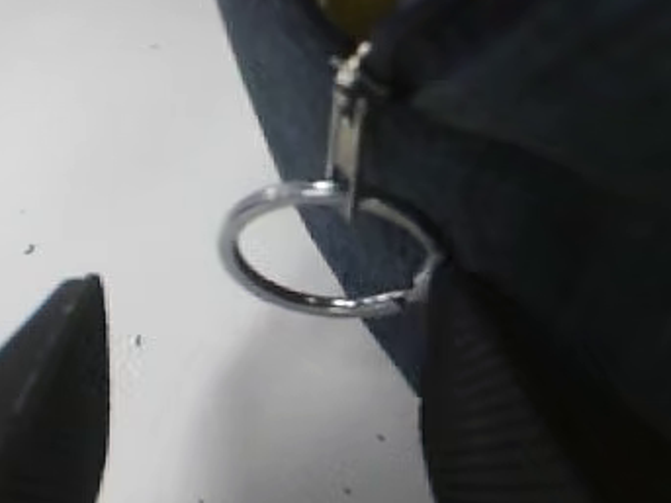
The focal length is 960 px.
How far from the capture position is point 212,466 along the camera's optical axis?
179 mm

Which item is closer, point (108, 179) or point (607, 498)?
point (607, 498)

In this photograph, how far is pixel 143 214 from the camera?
0.206m

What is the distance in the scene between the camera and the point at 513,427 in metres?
0.091

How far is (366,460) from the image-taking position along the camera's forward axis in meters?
0.177

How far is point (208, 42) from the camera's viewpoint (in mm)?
228

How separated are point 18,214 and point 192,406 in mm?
62

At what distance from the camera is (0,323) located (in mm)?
197

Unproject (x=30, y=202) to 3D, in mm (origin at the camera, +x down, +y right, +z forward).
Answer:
(-11, -68, 211)

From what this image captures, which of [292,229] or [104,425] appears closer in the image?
[104,425]

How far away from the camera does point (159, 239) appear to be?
0.667 ft

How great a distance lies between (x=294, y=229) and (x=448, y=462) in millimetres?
96

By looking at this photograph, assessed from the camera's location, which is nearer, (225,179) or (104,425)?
(104,425)

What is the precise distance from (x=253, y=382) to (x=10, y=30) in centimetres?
11.7

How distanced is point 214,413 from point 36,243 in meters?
0.057

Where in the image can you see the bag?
(662,159)

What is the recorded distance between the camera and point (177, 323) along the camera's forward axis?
0.194 metres

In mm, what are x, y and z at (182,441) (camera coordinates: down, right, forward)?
(35, -28, 182)
